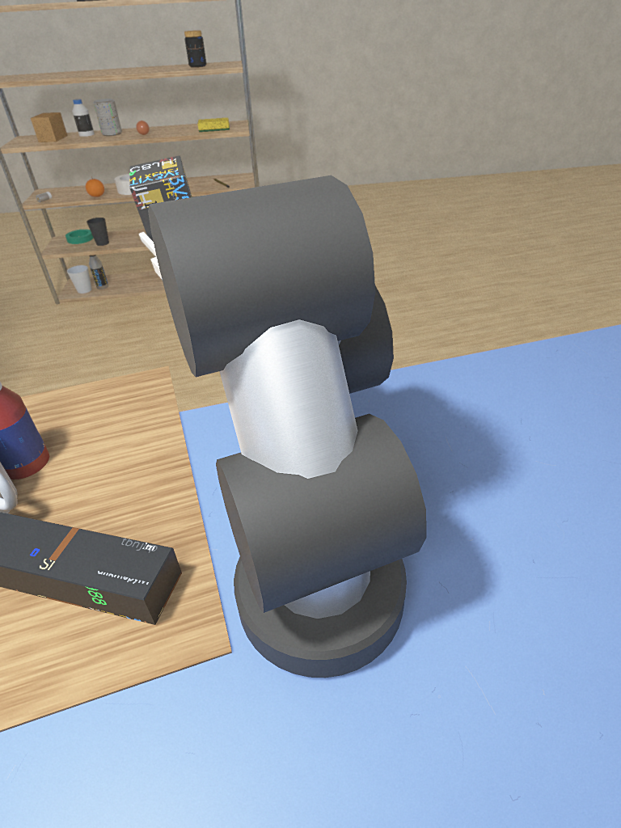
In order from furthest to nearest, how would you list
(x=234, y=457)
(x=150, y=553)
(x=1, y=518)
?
(x=1, y=518)
(x=150, y=553)
(x=234, y=457)

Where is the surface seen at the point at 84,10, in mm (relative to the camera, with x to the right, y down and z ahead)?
(-1151, -2056, 2624)

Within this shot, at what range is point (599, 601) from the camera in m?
0.403

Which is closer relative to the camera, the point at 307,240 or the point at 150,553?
the point at 307,240

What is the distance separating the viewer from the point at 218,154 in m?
3.116

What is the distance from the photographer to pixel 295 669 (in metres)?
0.361

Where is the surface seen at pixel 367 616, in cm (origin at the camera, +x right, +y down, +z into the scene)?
(4.0, 14.3, 36.5)

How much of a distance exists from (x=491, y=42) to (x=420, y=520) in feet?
11.581

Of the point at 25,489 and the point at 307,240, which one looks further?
the point at 25,489

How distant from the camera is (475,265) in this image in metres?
2.317

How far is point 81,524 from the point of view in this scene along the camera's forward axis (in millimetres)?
480

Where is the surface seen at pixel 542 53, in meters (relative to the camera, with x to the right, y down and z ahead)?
(1.350, -2.092, 2.993)

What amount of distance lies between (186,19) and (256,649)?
327.9 cm

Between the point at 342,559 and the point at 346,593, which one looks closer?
the point at 342,559

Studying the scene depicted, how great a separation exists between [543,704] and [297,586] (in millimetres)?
196

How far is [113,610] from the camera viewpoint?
1.318 feet

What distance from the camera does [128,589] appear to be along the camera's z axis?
1.260ft

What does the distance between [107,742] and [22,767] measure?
5.3 centimetres

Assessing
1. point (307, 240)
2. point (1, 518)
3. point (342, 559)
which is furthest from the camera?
point (1, 518)

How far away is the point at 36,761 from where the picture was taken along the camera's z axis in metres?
0.334

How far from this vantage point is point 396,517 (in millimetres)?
310

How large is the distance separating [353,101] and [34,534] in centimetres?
327.8

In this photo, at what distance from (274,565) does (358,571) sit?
0.063 metres
